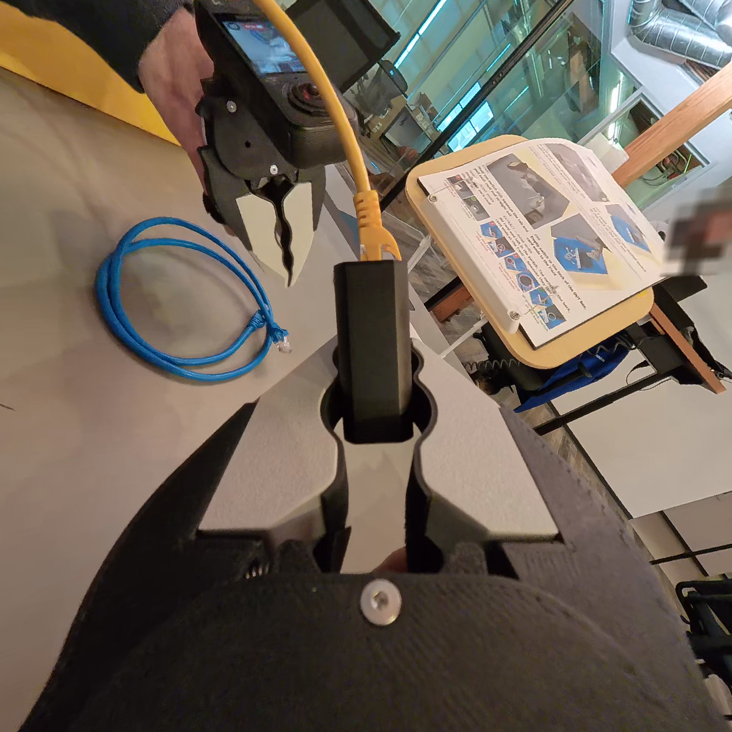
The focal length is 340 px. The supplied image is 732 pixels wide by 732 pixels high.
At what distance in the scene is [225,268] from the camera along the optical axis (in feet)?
1.19

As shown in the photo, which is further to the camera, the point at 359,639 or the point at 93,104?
the point at 93,104

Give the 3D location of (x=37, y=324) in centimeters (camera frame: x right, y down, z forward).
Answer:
(-19.9, -2.5, 21.4)

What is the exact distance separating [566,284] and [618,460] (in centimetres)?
456.5

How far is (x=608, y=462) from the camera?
3.92 m

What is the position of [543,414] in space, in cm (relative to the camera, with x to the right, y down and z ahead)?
(206.4, 56.7, 377.0)

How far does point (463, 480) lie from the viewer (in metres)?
0.07

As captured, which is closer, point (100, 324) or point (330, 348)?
point (330, 348)

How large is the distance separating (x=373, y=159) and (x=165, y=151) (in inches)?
194.75

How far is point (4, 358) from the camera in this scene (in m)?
0.19

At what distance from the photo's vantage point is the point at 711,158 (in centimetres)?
282.7

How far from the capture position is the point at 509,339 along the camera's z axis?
40.9 centimetres

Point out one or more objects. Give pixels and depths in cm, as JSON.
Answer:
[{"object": "grey tabletop", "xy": [43, 426], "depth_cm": 18.9}, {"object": "black switch", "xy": [371, 352], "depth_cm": 9.2}]

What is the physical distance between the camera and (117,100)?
356mm

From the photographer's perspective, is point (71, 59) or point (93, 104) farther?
point (93, 104)

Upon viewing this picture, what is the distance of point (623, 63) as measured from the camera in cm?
311.7

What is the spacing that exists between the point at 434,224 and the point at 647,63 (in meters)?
4.40

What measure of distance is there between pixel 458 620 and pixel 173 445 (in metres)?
0.23
